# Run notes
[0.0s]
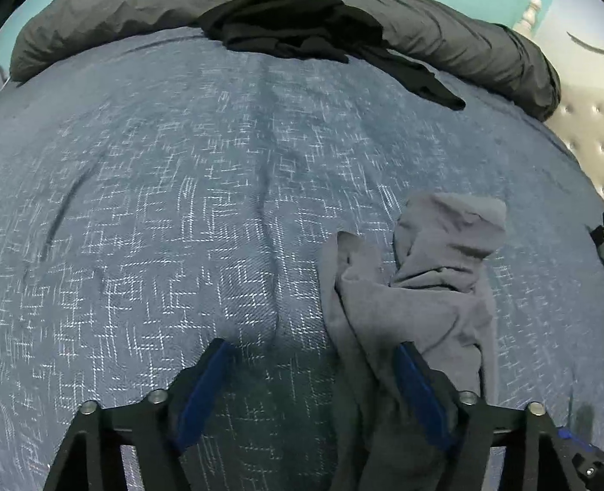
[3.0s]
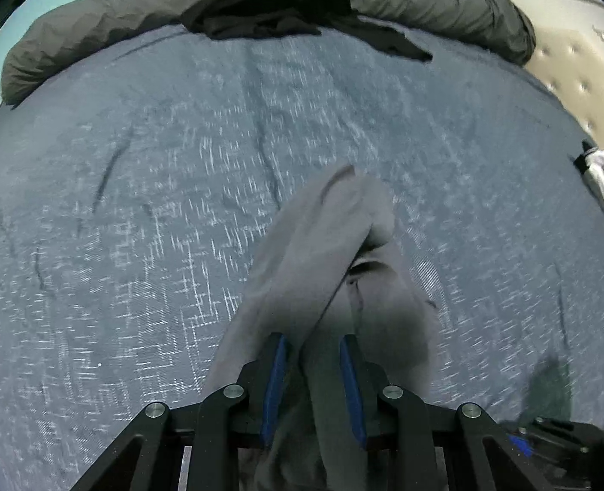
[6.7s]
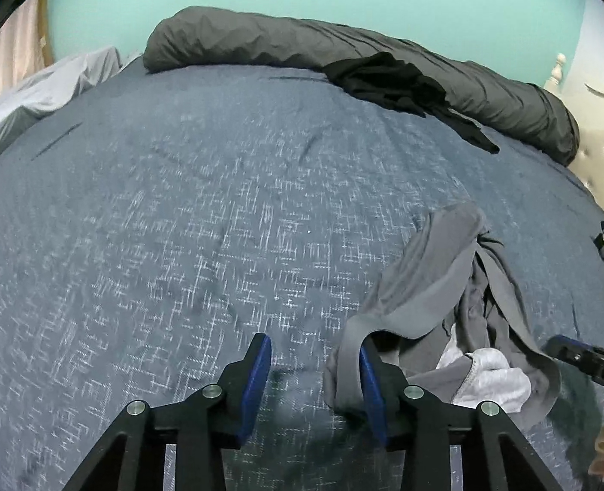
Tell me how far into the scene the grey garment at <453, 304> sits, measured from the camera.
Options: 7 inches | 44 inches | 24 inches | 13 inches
7 inches
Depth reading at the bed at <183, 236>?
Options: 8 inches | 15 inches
8 inches
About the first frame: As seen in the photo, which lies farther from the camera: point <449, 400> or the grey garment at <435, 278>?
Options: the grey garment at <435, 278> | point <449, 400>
the grey garment at <435, 278>
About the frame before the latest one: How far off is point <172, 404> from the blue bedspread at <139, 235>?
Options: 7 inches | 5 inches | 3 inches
5 inches
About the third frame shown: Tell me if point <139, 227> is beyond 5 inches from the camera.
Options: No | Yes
Yes
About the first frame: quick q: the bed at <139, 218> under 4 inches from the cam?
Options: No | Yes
No
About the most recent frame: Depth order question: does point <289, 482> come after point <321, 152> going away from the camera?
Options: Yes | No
No
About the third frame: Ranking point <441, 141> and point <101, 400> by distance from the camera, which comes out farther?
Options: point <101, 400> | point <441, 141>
point <441, 141>
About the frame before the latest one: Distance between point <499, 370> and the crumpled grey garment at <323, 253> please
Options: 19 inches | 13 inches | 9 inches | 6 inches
6 inches
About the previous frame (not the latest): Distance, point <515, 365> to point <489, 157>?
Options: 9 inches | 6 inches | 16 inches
9 inches
